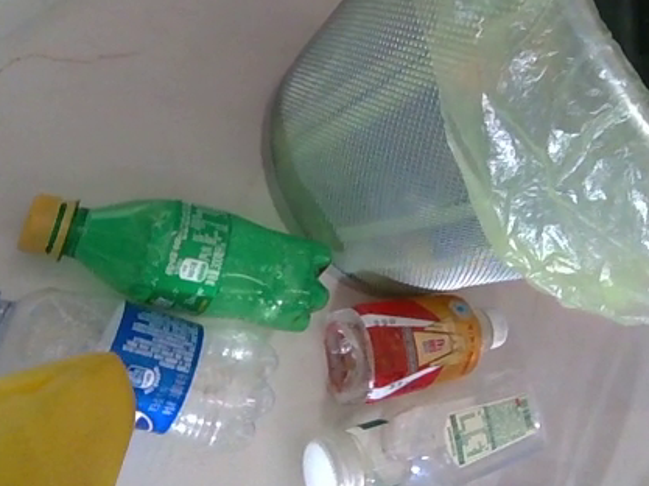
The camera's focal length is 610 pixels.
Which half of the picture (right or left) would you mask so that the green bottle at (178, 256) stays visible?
right
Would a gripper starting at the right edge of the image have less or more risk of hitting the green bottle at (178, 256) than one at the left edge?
less
